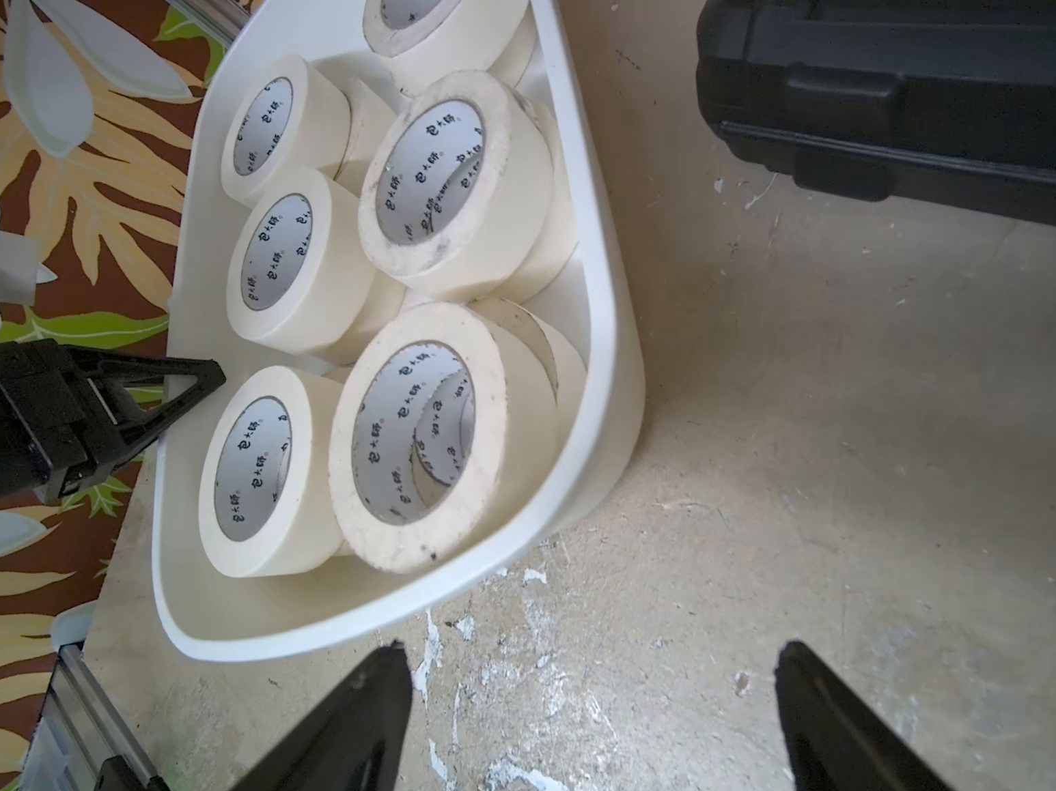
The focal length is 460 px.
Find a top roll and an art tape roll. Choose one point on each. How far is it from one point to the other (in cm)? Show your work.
Top roll: pixel (289, 129), depth ≈ 30.4 cm
Art tape roll: pixel (440, 362), depth ≈ 21.0 cm
Gap across the image ≈ 20.0 cm
Depth gap = 30.4 - 21.0 = 9.4 cm
Distance = √(gap across the image² + depth gap²) = √(20.0² + 9.4²) = 22.1 cm
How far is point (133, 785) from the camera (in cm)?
39.5
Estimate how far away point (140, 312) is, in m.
0.56
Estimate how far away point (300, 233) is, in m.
0.29
